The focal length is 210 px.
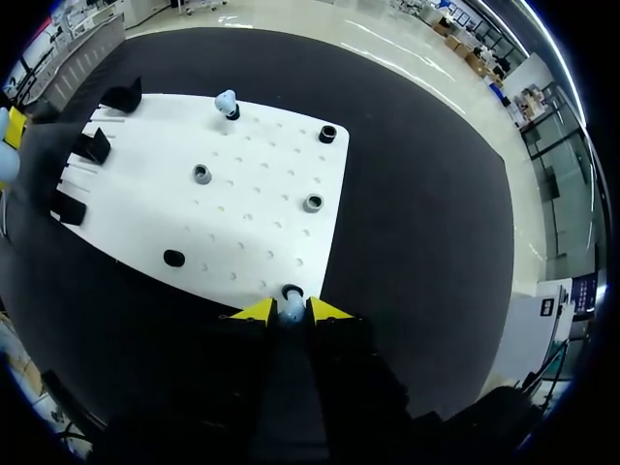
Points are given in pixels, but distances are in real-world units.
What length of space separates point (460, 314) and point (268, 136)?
0.878 ft

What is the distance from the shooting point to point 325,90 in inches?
7.11

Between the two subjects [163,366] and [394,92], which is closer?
[163,366]

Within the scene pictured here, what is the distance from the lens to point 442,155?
19.6 cm

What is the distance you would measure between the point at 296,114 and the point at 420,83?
25.7cm

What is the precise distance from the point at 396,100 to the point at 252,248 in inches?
9.53

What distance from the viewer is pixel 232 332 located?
0.07 m

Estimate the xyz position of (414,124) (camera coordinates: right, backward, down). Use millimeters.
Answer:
(139, -197, -123)

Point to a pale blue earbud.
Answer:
(291,306)

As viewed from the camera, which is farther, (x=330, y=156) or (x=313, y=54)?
(x=313, y=54)

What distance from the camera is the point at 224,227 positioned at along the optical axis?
0.430 ft

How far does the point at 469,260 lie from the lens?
17.5cm

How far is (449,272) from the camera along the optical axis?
166 mm

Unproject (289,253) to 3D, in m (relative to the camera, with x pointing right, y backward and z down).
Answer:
(-0.006, -0.136, 0.018)

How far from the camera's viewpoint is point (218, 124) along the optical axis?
144mm

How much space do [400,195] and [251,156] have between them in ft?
0.43

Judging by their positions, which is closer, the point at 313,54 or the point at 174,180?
the point at 174,180

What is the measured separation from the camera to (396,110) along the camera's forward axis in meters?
0.20
